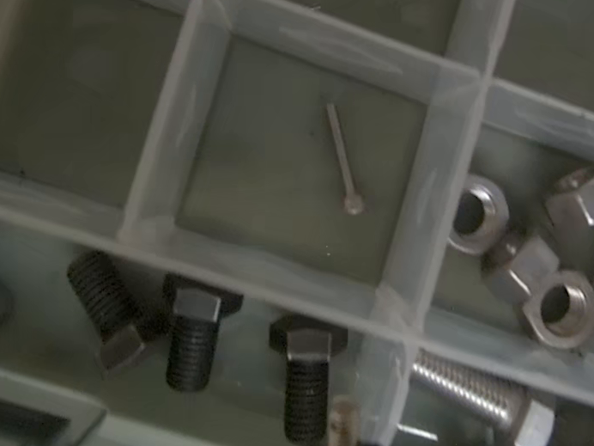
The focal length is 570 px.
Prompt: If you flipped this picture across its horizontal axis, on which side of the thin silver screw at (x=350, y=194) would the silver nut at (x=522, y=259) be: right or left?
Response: right

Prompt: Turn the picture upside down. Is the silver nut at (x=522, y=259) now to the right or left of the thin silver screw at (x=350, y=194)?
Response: left

